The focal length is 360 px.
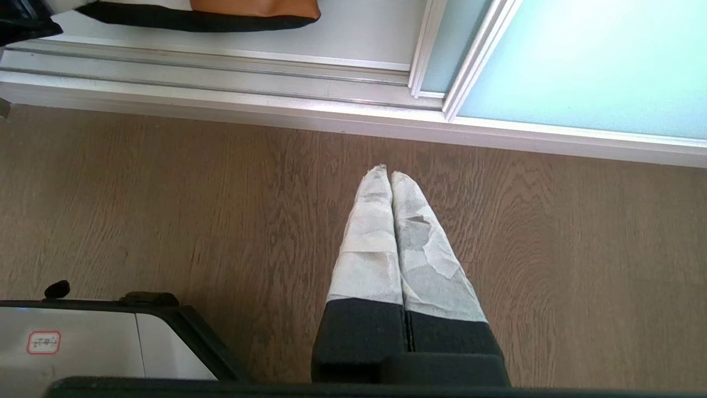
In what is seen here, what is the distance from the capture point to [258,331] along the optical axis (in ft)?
1.963

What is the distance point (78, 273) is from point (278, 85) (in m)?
0.479

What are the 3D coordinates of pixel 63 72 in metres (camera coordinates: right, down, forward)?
(-0.515, -0.226, 0.620)

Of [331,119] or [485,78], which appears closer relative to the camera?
[485,78]

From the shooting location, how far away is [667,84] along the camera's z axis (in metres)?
0.440

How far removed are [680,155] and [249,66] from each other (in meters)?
0.772

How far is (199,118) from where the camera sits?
67.1 centimetres

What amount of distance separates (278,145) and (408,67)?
270 mm

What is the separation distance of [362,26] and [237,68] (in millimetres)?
230

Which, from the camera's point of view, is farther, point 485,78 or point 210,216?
point 210,216

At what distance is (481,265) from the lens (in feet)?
2.034

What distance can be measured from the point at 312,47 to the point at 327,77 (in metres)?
0.058

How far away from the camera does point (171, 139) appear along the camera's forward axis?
666mm

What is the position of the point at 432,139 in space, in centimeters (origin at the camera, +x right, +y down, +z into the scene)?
(13.9, -11.3, 65.4)

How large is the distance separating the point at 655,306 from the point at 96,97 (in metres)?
1.054

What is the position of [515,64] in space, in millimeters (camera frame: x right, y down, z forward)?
(193, -164, 430)

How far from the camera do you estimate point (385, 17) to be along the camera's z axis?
61.7 centimetres

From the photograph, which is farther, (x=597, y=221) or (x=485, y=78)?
(x=597, y=221)

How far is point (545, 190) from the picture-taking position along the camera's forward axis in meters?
0.644

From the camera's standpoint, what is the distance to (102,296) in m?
0.611

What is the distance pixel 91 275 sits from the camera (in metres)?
0.616
